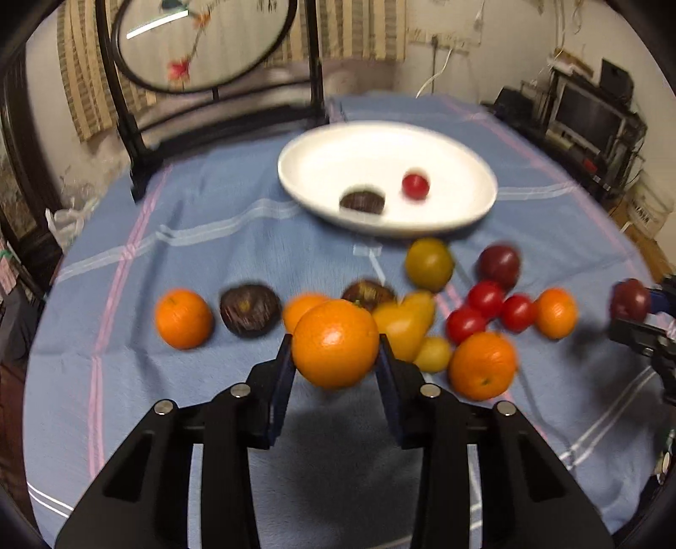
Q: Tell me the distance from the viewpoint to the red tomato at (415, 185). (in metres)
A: 0.247 metres
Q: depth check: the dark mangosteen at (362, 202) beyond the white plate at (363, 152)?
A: no
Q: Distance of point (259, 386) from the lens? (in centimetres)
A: 8.3 centimetres
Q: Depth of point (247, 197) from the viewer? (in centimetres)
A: 29.0 centimetres
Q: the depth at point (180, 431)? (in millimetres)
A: 61 millimetres
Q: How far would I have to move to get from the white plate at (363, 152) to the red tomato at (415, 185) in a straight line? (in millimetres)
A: 127 millimetres
